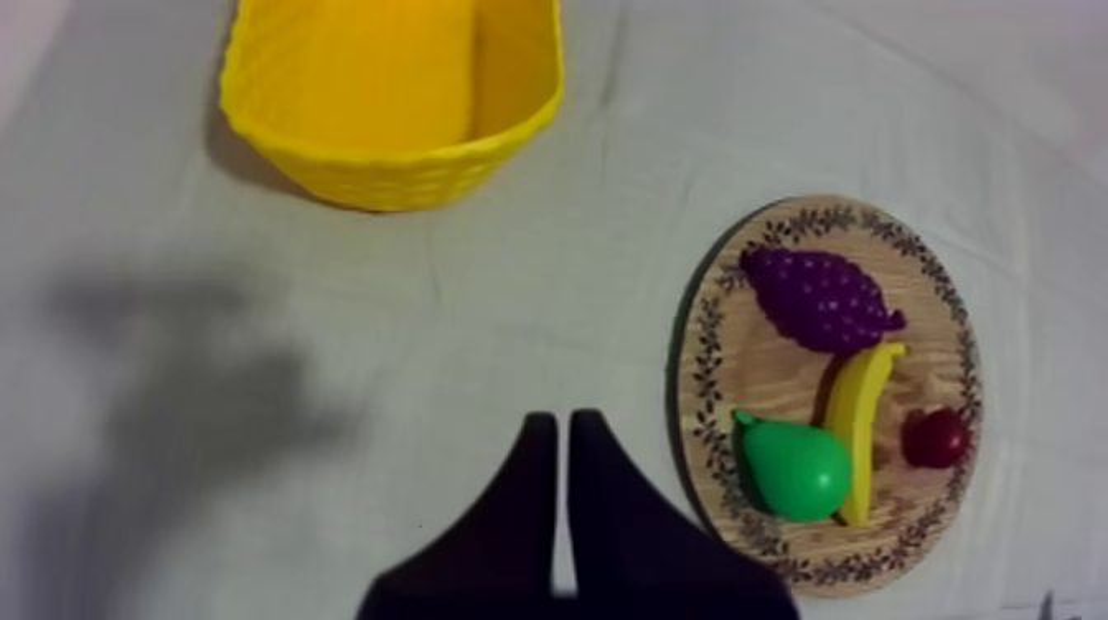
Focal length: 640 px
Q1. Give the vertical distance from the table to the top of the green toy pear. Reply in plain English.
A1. Its top is 6.2 cm up.

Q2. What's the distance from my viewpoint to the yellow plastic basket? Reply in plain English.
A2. About 42.7 cm from the camera.

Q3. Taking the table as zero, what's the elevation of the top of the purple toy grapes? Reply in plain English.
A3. Its top is 5.4 cm up.

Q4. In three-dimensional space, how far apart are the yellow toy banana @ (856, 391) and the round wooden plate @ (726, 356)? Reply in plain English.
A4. I'd say 10.6 cm.

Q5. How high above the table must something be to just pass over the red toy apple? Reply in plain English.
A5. It reaches 5.1 cm.

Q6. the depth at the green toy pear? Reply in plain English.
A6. The green toy pear sits about 39.3 cm away.

